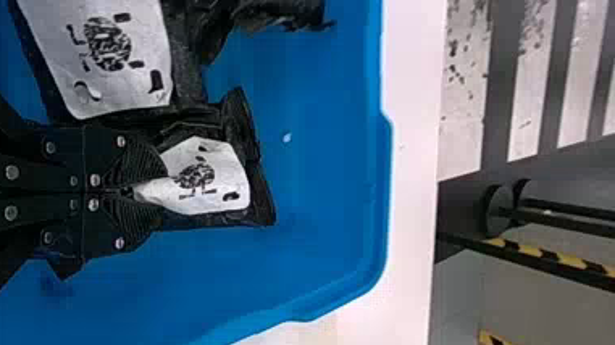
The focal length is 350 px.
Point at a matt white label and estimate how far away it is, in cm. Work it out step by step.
Pixel: (205, 189)
Edges: (192, 137), (192, 213)
Apparent size = 213 - 137 = 76 px
True size ~ 4.1 cm
Depth = focal length * true size / apparent size = 350 * 4.1 / 76 = 18.9 cm
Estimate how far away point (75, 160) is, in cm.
13.0
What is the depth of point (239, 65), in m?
0.248
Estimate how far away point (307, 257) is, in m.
0.262
